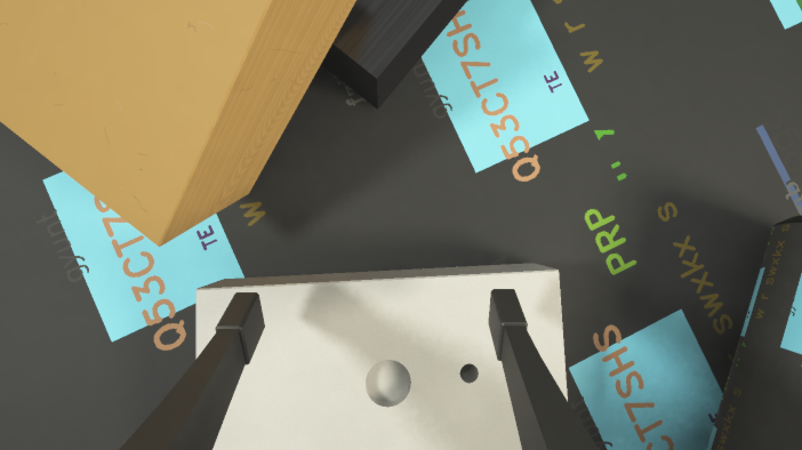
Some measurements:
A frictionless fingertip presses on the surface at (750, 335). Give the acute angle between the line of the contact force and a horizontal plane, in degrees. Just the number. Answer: 19
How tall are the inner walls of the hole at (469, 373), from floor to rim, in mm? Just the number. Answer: 11
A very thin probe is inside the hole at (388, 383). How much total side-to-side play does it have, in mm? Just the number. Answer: 16
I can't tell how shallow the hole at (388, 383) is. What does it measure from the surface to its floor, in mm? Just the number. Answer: 4
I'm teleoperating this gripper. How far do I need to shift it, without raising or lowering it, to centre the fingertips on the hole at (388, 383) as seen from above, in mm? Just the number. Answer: 30
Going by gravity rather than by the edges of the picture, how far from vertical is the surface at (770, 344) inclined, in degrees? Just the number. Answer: 6
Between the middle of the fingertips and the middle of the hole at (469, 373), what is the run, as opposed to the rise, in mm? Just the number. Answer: 42
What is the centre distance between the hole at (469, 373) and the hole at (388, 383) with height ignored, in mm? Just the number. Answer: 28
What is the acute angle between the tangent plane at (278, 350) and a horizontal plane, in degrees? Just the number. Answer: 0
